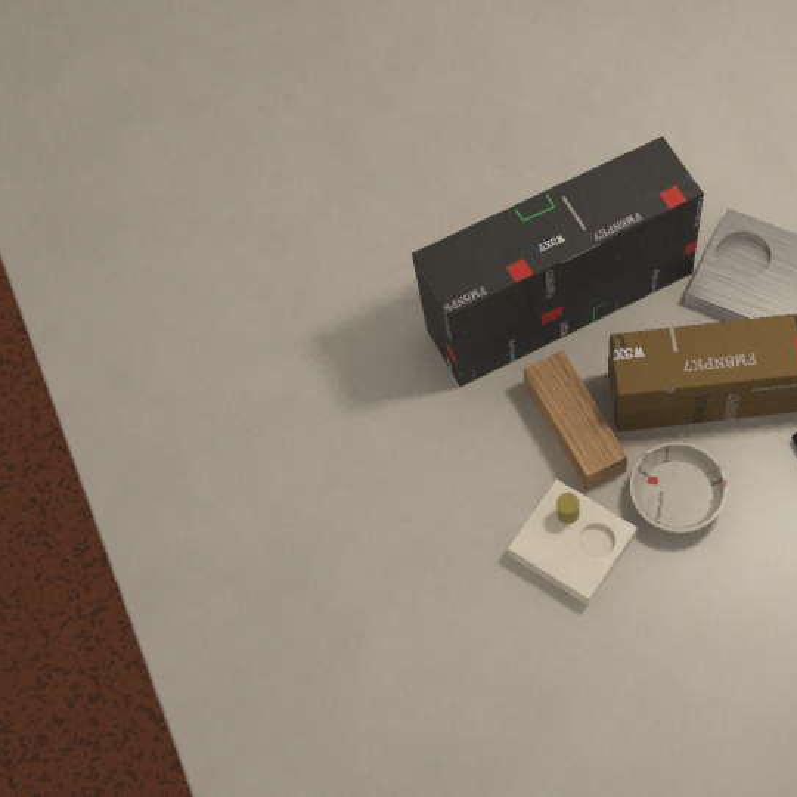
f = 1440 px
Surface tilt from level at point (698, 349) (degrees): 0 deg
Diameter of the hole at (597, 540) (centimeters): 2.8 cm
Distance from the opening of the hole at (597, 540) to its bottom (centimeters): 0.6 cm
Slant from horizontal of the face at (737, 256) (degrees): 0 deg
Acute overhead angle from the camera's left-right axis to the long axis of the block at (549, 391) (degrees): 65 deg
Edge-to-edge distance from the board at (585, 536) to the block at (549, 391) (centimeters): 0.9 cm
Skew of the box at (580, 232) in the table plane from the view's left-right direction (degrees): 26 deg
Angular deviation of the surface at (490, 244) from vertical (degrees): 90 deg
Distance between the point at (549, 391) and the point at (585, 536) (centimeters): 11.8 cm
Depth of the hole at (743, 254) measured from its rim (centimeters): 1.0 cm
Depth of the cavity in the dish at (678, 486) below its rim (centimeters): 1.6 cm
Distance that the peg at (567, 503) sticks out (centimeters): 2.2 cm
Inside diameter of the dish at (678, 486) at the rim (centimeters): 7.0 cm
